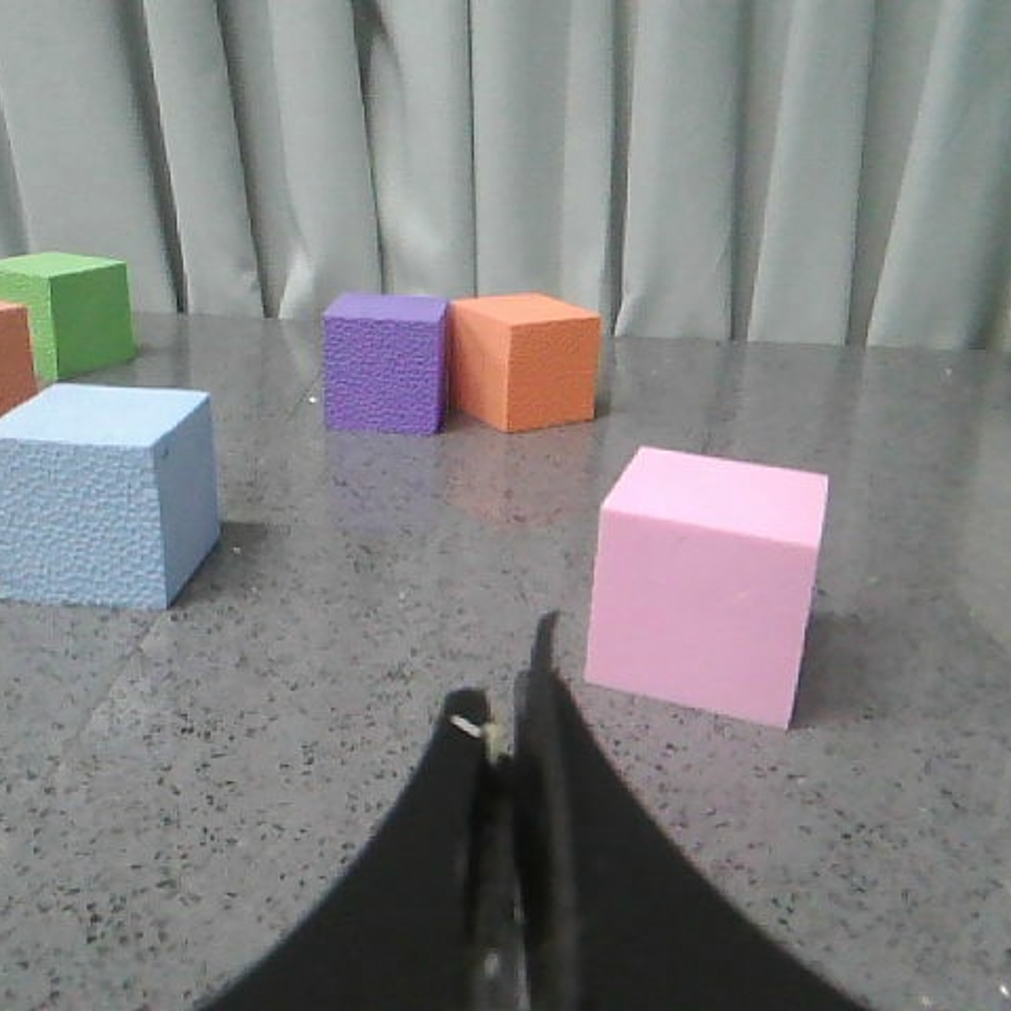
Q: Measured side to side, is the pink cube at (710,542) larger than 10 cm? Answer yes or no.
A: no
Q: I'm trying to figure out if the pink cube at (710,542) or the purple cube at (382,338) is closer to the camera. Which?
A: the pink cube
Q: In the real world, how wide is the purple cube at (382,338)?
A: 6.2 cm
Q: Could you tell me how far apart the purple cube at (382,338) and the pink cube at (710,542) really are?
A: 27.5 cm
